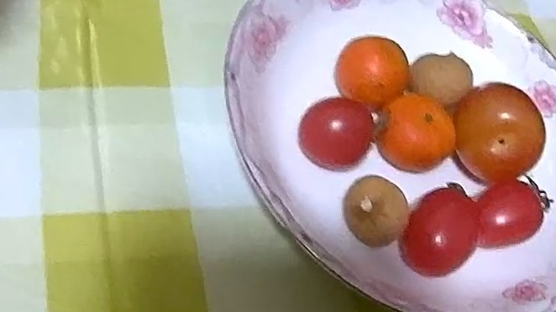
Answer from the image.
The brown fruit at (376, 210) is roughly 24 mm across.
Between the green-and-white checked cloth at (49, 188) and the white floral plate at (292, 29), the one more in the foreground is the green-and-white checked cloth.
